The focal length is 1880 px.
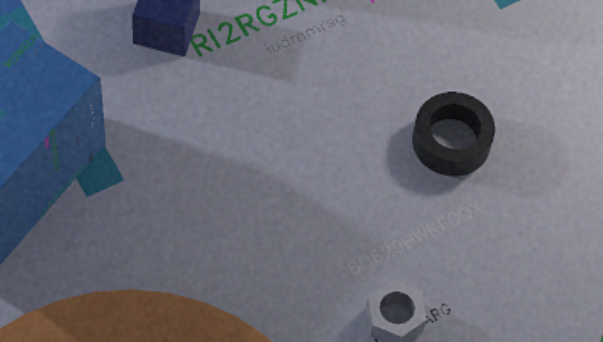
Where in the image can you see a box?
(8, 144)

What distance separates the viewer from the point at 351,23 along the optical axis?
47.64 inches

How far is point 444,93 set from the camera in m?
1.166

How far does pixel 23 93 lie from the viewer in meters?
1.080

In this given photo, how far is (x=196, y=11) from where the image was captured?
118.8 cm

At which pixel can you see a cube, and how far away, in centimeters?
(165, 14), 116.5 centimeters
